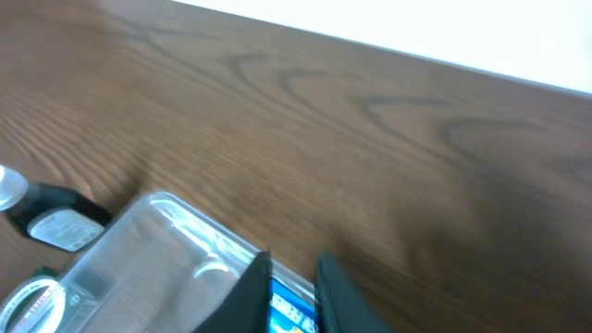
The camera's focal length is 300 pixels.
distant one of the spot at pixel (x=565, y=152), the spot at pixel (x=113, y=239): spot at pixel (x=565, y=152)
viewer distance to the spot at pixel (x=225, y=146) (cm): 34.3
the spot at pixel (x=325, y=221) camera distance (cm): 27.8
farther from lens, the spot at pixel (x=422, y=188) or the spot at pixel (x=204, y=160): spot at pixel (x=204, y=160)
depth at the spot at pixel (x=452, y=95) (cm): 33.6
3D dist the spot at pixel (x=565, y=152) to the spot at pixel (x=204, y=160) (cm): 36.1
